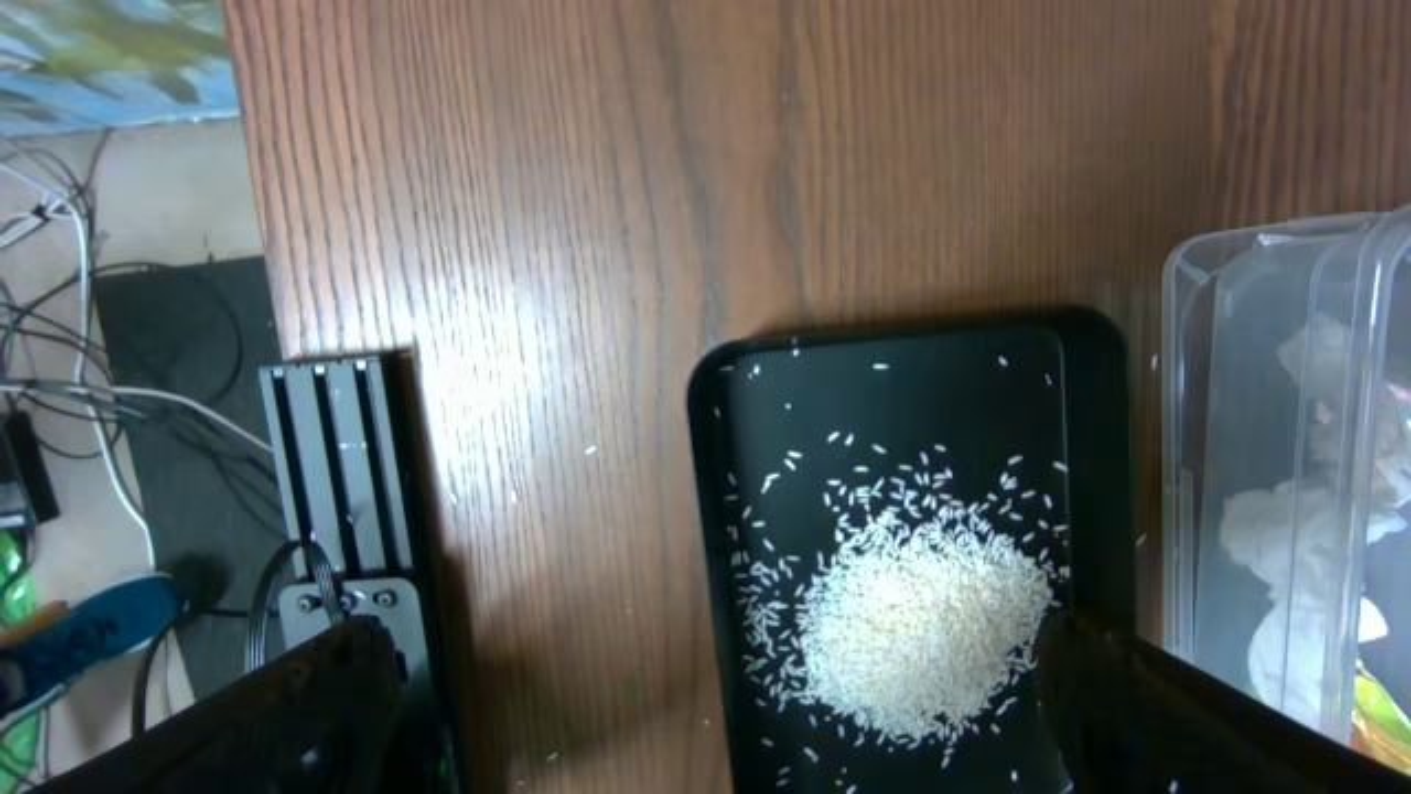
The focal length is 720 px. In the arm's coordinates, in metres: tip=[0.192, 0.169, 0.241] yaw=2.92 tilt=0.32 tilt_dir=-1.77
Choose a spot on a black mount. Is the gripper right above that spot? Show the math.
Black mount: pixel (342, 473)
Spot straight below the gripper: (711, 396)
Offset right in the image: about -0.176 m
Offset up in the image: about -0.039 m
Image right, in the arm's axes = (cos(yaw), sin(yaw)) = (cos(2.92), sin(2.92)) = (-0.976, 0.220)
Image up, in the arm's axes = (-sin(yaw), cos(yaw)) = (-0.220, -0.976)
Move = offset right * image right + offset up * image up = -0.176 * (-0.976, 0.220) + (-0.039) * (-0.220, -0.976) = (0.180, -0.001) m
Target = tip + move = (0.192, 0.169) + (0.180, -0.001) = (0.372, 0.168) m
Length of the move = sqrt(0.180^2 + (-0.001)^2) = 0.180 m
Lined up (within 0.02 m)? 0.180 >= 0.02, so no
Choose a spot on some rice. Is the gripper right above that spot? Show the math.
Rice: pixel (924, 629)
Spot straight below the gripper: (711, 396)
Offset right in the image: about 0.109 m
Offset up in the image: about -0.118 m
Image right, in the arm's axes = (cos(yaw), sin(yaw)) = (cos(2.92), sin(2.92)) = (-0.976, 0.220)
Image up, in the arm's axes = (-sin(yaw), cos(yaw)) = (-0.220, -0.976)
Move = offset right * image right + offset up * image up = 0.109 * (-0.976, 0.220) + (-0.118) * (-0.220, -0.976) = (-0.080, 0.139) m
Target = tip + move = (0.192, 0.169) + (-0.080, 0.139) = (0.112, 0.308) m
Length of the move = sqrt((-0.080)^2 + 0.139^2) = 0.160 m
Lined up (within 0.02 m)? 0.160 >= 0.02, so no
